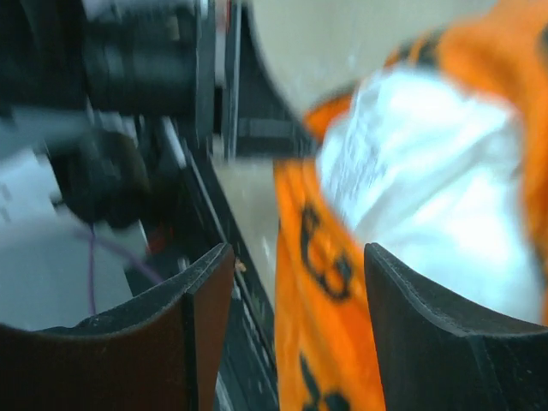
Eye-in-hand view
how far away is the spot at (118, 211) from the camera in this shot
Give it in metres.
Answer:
Depth: 0.35 metres.
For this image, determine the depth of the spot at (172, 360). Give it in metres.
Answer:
The spot at (172, 360) sits about 0.08 metres away.
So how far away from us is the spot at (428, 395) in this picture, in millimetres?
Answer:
That's 71 millimetres.
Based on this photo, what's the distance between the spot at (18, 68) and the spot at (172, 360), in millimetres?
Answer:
Straight line: 182 millimetres.
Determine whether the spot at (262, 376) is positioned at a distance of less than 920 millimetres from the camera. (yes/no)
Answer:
Yes
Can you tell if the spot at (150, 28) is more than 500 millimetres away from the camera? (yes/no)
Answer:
No
